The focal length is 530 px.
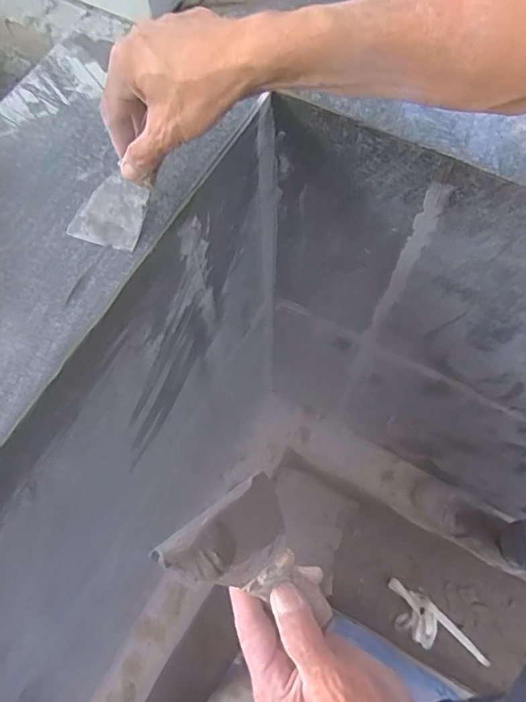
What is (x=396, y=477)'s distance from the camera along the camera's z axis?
1.396m

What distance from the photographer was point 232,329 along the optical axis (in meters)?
0.824

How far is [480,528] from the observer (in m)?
1.208

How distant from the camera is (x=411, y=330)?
0.792 m

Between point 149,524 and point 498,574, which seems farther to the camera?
point 498,574

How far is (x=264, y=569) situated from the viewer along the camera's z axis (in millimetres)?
328

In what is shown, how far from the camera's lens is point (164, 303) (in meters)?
0.532

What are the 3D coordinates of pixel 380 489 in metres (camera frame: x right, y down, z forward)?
(0.316, 0.372, 1.431)

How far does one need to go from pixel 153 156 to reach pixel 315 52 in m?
0.139

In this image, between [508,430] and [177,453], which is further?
[177,453]

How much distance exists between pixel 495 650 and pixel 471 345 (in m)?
1.155

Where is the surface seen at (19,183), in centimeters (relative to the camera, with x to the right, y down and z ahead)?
(-22.2, -15.3, 48.6)

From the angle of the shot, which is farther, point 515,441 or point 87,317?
point 515,441

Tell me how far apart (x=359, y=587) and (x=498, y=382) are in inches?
33.86

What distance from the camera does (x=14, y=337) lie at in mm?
424

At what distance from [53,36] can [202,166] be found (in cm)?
29.8

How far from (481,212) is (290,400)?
863 mm

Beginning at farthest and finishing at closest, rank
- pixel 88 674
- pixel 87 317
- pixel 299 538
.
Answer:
pixel 299 538
pixel 88 674
pixel 87 317

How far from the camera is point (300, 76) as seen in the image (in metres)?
0.336

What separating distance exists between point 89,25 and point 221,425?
0.861 meters

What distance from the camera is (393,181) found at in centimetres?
55.0

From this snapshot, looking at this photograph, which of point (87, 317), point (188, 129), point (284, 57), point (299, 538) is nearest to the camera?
point (284, 57)

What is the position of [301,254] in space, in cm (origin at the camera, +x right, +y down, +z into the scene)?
(5.4, -13.6, 74.9)
